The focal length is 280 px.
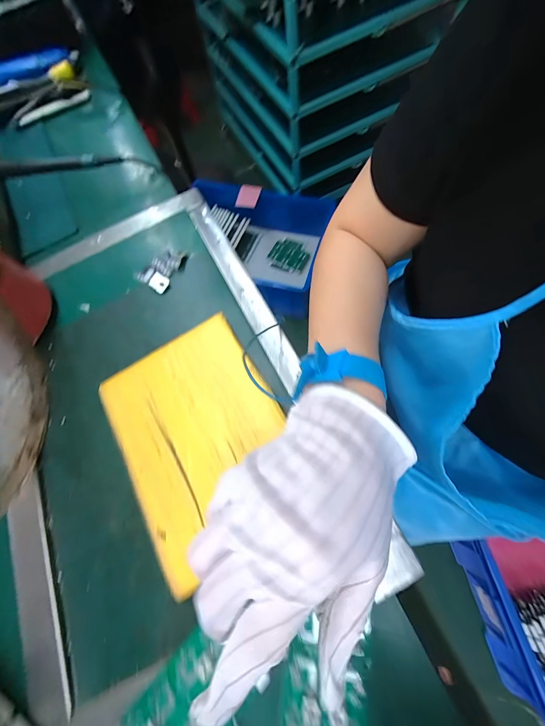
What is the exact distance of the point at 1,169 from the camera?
13.40 inches

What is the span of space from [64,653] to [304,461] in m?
0.25

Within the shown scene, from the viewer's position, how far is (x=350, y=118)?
3.103ft

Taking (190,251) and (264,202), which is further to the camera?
(264,202)

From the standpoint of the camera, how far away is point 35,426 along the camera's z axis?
0.27m

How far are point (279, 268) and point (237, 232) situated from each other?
9.74 inches

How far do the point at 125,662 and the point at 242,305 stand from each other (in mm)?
307

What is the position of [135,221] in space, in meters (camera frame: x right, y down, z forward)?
(-0.173, -0.178, 0.354)

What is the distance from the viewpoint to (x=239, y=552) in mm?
139

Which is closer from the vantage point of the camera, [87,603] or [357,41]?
[87,603]

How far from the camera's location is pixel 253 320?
0.944ft

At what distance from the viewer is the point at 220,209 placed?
47.39 inches

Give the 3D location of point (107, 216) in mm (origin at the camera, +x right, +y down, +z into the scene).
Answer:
(-269, -238, 457)

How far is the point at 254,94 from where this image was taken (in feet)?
3.51

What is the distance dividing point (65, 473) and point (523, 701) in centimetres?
117.2

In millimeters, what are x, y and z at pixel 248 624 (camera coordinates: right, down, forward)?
(-11, 120, 128)

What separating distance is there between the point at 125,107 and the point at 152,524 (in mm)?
591

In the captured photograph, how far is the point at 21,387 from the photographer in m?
0.27

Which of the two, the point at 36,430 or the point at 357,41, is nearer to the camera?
the point at 36,430

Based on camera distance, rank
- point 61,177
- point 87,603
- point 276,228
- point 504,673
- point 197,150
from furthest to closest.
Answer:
1. point 197,150
2. point 276,228
3. point 504,673
4. point 61,177
5. point 87,603

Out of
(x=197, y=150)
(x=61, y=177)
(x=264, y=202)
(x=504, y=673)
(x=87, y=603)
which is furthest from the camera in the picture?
(x=197, y=150)

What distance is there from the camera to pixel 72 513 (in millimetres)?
250

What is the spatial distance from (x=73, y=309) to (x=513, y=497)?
49.1 centimetres
